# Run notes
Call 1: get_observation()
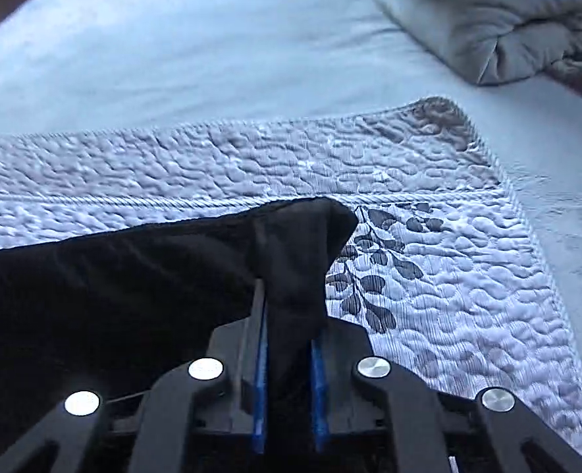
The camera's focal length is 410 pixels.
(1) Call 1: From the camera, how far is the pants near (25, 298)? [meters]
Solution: 0.169 m.
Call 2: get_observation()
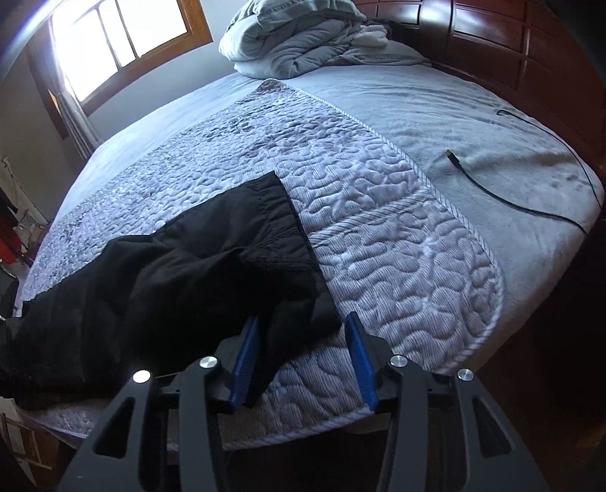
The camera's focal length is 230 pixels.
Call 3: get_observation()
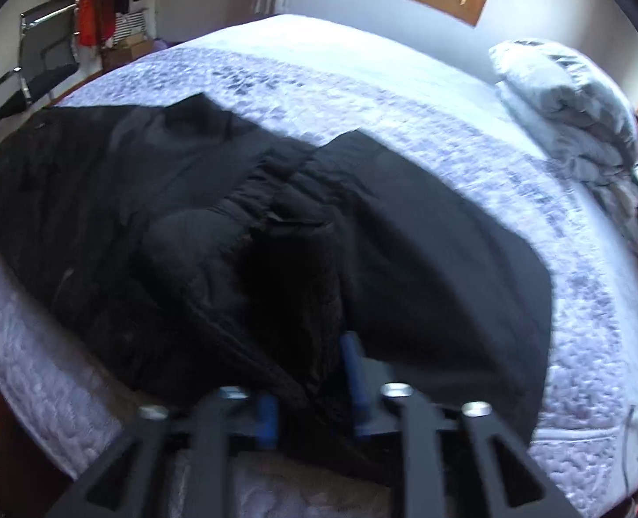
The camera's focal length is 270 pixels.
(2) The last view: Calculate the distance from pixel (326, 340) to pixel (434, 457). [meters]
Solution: 0.066 m.
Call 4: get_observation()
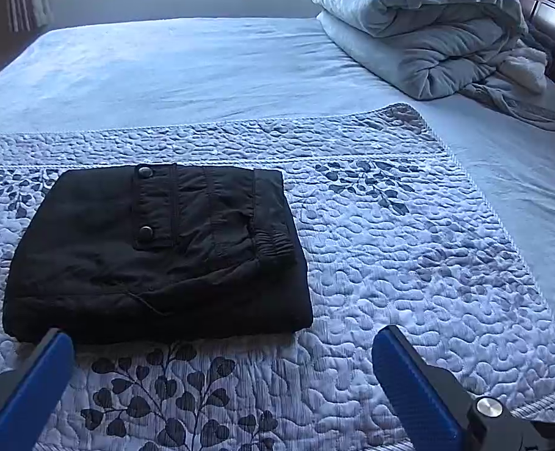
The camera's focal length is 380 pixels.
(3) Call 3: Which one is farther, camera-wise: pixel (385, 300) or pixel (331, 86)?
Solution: Pixel (331, 86).
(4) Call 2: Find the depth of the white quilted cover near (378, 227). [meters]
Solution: 0.223 m.
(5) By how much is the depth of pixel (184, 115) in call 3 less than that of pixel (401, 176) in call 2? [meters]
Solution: 0.036 m.
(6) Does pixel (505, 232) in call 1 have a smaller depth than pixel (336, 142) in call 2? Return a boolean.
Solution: False
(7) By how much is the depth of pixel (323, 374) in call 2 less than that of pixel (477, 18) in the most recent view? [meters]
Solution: 0.724 m.
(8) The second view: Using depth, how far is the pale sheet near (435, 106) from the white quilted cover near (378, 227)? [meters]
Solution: 0.393 m.
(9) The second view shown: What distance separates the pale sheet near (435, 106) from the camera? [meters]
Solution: 0.365 m.
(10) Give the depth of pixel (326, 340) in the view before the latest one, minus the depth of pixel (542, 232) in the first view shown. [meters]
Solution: -0.279 m.
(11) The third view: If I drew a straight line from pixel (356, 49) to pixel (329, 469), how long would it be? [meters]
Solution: 1.120 m.
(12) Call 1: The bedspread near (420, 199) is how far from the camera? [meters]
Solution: 0.427 m.
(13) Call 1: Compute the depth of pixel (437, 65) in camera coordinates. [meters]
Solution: 0.662 m.
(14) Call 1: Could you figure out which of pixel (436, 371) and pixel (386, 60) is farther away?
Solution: Pixel (386, 60).
